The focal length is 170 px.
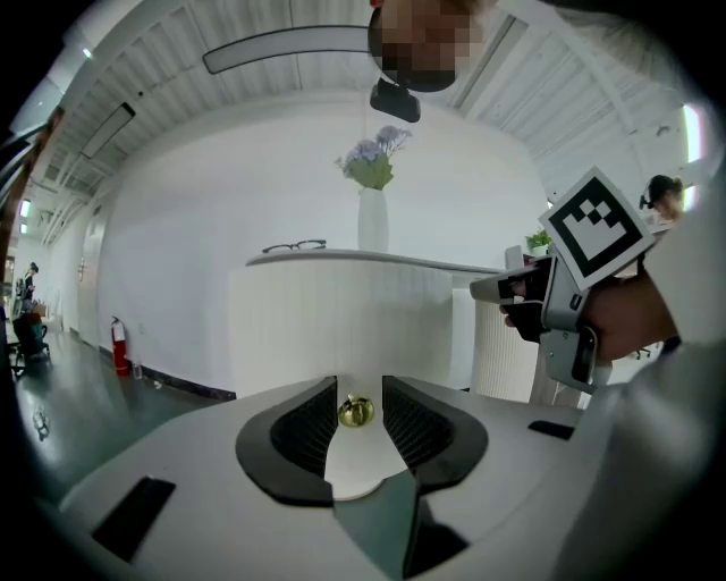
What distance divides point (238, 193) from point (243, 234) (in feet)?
0.99

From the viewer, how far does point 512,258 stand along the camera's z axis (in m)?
1.00

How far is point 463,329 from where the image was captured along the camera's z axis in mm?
947

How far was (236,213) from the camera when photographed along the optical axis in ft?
2.86

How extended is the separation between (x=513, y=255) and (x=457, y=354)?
817 millimetres

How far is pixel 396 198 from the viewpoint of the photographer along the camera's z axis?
0.95m

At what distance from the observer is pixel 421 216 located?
3.137 feet

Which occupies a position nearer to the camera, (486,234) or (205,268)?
(205,268)

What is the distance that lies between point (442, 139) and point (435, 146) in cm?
14.8

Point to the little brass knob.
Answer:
[355,412]

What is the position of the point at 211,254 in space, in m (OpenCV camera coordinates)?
(-0.957, -0.228, 0.859)

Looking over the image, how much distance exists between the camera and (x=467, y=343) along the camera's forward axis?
95.1 centimetres

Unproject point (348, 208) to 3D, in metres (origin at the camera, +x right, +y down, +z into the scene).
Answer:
(-0.084, -0.473, 0.919)

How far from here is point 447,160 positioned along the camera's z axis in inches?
38.38

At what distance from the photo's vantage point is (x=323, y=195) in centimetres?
91.1

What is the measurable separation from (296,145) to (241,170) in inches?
16.28

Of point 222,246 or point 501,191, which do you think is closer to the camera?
point 222,246

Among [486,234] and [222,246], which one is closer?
[222,246]
